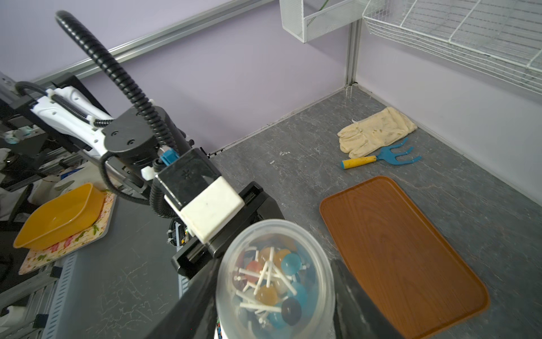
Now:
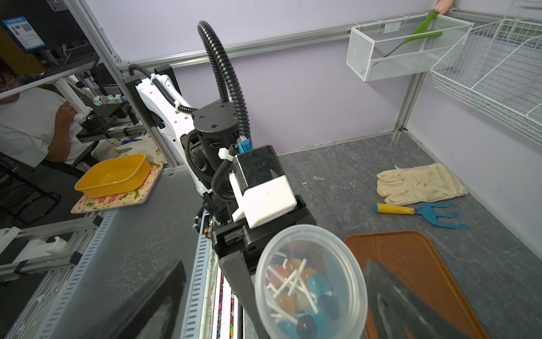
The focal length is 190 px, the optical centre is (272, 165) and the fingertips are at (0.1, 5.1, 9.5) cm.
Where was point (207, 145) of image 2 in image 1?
[130, 165]
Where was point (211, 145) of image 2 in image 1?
[134, 164]
